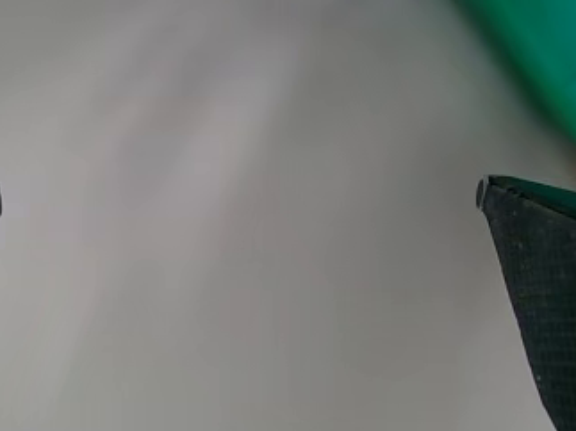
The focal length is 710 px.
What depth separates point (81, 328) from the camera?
175 millimetres

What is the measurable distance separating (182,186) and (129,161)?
0.018 meters

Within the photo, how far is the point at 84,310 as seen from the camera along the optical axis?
0.178 meters

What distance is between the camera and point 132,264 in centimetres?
18.6

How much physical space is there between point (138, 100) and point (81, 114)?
1.8cm

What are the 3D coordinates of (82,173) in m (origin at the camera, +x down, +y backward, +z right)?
(-0.012, -0.198, -0.059)

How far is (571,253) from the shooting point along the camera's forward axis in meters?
0.085

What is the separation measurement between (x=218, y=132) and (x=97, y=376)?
79 millimetres

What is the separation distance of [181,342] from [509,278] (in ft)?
0.320

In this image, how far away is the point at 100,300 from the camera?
0.180 m

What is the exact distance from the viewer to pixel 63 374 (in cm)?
16.9

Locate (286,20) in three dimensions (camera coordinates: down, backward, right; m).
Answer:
(-0.067, -0.236, -0.001)

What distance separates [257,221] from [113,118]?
0.056 meters

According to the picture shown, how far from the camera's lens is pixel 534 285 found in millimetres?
93

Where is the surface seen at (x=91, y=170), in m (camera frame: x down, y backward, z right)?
(-0.013, -0.199, -0.057)

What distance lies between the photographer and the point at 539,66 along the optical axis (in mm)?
196

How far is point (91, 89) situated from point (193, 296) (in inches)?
3.03

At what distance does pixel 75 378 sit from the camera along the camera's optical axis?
0.554ft
